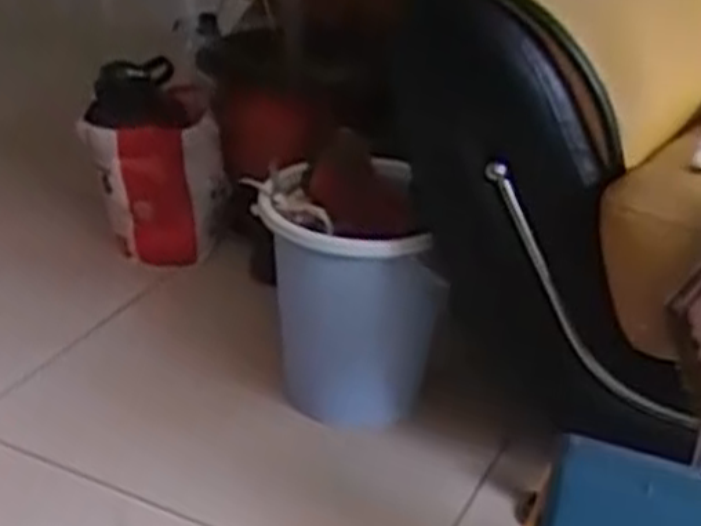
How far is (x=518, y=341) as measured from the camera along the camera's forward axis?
1.166 metres

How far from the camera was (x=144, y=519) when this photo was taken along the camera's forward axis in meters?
1.168

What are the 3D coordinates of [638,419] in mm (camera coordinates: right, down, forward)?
(293, 159, 1093)

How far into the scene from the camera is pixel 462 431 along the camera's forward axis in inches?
51.58

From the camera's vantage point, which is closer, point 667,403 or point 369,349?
point 667,403

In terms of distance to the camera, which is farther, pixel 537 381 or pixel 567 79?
pixel 537 381

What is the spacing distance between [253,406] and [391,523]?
0.279 m

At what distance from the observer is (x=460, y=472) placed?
1225mm

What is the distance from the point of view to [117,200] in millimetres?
1633

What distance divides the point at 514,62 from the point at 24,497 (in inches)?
28.67

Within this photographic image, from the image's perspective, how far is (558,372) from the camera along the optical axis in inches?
44.94

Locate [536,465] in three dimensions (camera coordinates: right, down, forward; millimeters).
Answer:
(208, 228, 1204)

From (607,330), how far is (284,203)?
412 millimetres

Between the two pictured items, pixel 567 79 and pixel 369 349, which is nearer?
pixel 567 79

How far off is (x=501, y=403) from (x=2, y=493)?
0.587 m

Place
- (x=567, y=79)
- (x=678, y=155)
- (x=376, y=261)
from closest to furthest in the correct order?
(x=567, y=79), (x=678, y=155), (x=376, y=261)

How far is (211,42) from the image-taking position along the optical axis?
195.0 centimetres

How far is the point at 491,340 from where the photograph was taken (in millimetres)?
1206

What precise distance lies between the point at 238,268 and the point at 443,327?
0.519 metres

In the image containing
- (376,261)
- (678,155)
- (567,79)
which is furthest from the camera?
(376,261)

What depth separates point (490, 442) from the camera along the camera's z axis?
4.210 ft

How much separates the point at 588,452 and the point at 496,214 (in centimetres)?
27.2

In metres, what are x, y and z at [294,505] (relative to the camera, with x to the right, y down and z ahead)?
(-0.061, 0.264, 1.160)
